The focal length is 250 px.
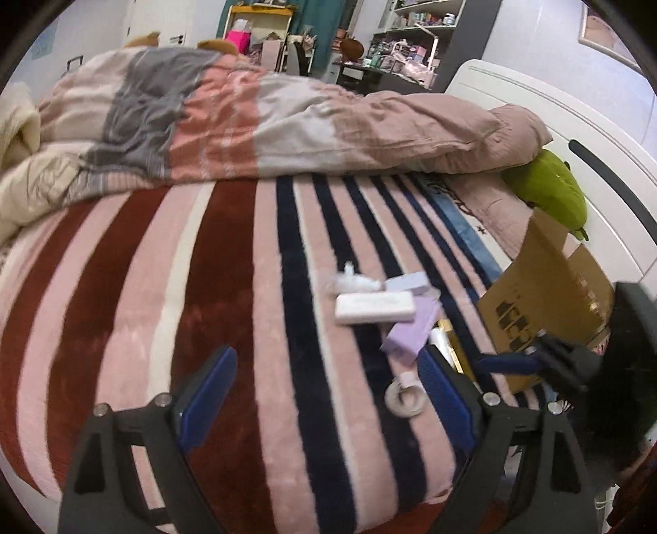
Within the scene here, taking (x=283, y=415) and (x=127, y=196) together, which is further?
(x=127, y=196)

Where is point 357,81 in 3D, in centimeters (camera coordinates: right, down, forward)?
(22.3, -143.6, 142.0)

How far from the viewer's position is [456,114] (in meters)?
0.450

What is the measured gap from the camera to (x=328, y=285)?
29.4 cm

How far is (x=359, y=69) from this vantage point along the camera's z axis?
51.75 inches

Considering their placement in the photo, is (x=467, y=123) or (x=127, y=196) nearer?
(x=127, y=196)

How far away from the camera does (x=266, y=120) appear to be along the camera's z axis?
0.385m

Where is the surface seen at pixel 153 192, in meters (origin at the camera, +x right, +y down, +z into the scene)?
(-0.287, -0.142, 0.326)

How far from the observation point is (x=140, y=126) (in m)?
0.303

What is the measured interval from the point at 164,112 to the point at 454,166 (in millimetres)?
680

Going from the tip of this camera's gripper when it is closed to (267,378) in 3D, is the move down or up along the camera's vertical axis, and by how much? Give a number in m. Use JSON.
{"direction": "down", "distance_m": 0.052}

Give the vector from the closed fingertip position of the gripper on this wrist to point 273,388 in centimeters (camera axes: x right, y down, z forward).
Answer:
(-4.5, 5.9, 6.6)

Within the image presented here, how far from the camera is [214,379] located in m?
0.086

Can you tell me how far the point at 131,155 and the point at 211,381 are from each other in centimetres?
44.4

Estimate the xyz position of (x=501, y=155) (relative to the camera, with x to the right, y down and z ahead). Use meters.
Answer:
(0.470, -0.329, 0.498)

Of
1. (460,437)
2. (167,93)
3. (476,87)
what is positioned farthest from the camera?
(476,87)

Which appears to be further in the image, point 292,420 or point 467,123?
point 467,123

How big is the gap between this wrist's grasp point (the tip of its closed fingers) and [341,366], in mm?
111

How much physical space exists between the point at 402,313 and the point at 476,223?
1.471ft

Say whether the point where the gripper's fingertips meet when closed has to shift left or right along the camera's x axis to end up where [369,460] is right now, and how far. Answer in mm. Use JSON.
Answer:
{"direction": "right", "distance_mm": 36}

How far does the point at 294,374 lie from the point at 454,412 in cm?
16.3

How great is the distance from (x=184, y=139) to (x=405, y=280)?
1.366ft

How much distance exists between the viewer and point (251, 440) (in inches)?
6.36

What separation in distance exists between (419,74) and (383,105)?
1.201 m

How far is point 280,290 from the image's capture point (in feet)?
0.888

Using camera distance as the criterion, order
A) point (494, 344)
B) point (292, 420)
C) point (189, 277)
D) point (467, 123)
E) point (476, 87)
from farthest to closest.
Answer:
point (476, 87)
point (467, 123)
point (494, 344)
point (189, 277)
point (292, 420)

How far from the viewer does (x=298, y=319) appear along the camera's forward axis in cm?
25.2
